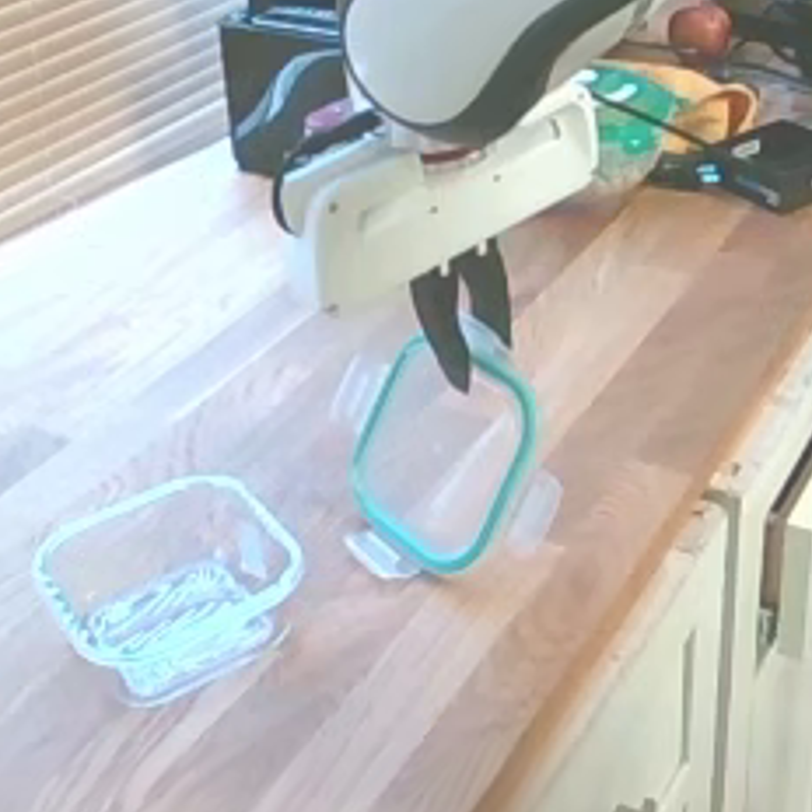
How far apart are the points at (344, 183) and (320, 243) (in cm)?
3.2
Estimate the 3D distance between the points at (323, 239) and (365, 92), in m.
0.14
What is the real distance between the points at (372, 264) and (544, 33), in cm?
23.1
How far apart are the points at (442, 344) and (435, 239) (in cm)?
8.4
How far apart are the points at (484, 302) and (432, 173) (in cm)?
10.1
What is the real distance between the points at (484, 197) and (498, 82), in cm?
21.8
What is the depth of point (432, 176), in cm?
72.8
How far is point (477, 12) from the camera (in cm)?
52.7
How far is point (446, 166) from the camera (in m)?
0.71
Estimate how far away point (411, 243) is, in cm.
73.1
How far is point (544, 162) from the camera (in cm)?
77.3
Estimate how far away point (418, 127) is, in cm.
56.7
